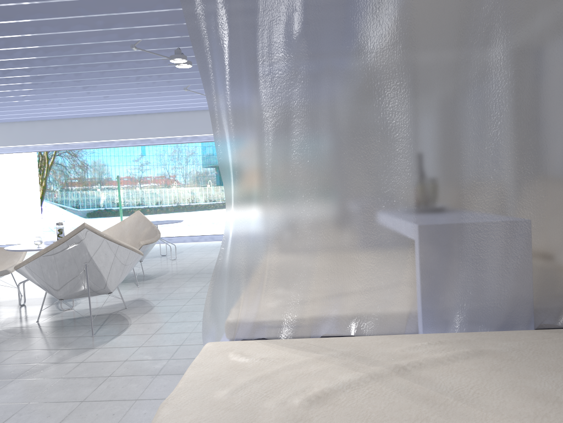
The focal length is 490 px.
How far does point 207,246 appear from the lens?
8.43 m

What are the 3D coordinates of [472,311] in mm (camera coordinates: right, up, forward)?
(696, -364, 1776)

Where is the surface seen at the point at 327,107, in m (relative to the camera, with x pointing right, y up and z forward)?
(0.17, 0.37, 1.75)

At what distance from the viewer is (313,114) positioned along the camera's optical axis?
1756 millimetres

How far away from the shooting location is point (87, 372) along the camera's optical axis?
2584mm

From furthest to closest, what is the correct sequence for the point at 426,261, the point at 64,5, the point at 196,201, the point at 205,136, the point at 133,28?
the point at 196,201 > the point at 205,136 > the point at 133,28 > the point at 64,5 > the point at 426,261

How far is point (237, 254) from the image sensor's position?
1776 millimetres

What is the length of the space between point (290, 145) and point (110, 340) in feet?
6.74

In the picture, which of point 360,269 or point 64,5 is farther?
point 64,5

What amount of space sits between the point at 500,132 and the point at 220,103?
3.33 ft

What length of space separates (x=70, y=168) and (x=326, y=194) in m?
10.5

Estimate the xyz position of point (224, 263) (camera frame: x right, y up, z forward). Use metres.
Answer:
(-0.22, -0.20, 1.86)

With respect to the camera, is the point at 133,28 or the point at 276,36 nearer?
the point at 276,36

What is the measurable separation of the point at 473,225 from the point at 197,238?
7.85m

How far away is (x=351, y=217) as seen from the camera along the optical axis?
1796 mm

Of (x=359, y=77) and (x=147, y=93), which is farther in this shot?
(x=147, y=93)

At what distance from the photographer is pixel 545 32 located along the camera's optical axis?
1.71 m

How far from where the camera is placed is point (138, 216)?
5586 millimetres

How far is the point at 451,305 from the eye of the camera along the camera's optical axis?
5.91 ft

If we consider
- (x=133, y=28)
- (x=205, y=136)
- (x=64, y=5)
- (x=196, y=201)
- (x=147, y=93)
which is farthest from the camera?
(x=196, y=201)

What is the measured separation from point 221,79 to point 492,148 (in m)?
1.01

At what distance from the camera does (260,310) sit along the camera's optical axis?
1.84 metres

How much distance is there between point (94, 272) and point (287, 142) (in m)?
2.22
